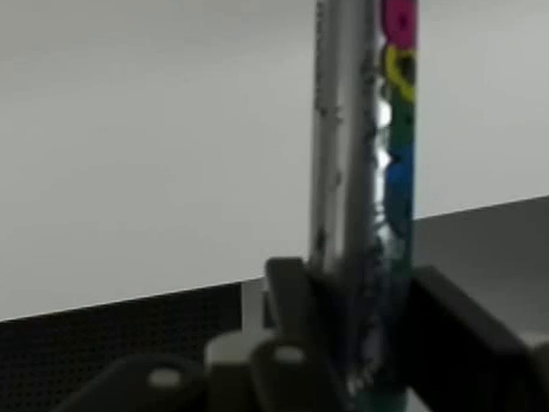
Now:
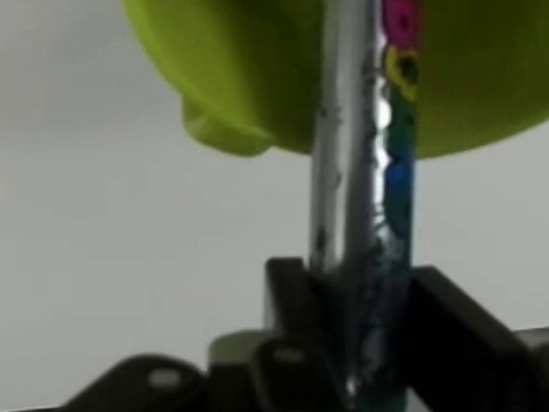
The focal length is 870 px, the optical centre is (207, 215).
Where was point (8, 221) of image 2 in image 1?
[8, 100]
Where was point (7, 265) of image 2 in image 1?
[5, 151]
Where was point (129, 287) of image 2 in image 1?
[127, 173]
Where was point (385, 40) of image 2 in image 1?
moved
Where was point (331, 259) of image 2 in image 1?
on the gripper
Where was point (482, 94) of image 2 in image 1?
moved
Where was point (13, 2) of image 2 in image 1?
out of view
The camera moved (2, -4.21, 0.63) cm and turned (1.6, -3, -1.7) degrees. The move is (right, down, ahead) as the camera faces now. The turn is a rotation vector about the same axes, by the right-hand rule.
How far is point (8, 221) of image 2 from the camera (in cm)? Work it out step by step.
Match in image 1: (8, 100)
Lens distortion: small
With the camera's turn undone = (8, 100) rotated by (-1.6, 3, 1.7) degrees = (59, 121)
Shift in y = 121 − 221 = -100 px
Pixels from centre = 121 − 215 = -94 px
Depth = (focal length × move down − pixels from centre × move ahead) / shift = (870 × (-4.21) − (-94) × 0.63) / (-100) = (-3662.7 − (-59.22)) / (-100) = -3603.48 / (-100) = 36.0 cm
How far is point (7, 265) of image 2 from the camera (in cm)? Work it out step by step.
Match in image 1: (5, 151)
Lens distortion: small
With the camera's turn undone = (5, 151) rotated by (-1.6, 3, 1.7) degrees = (54, 171)
Shift in y = 171 − 265 = -94 px
Pixels from centre = 171 − 215 = -44 px
Depth = (focal length × move down − pixels from centre × move ahead) / shift = (870 × (-4.21) − (-44) × 0.63) / (-94) = (-3662.7 − (-27.72)) / (-94) = -3634.98 / (-94) = 38.7 cm
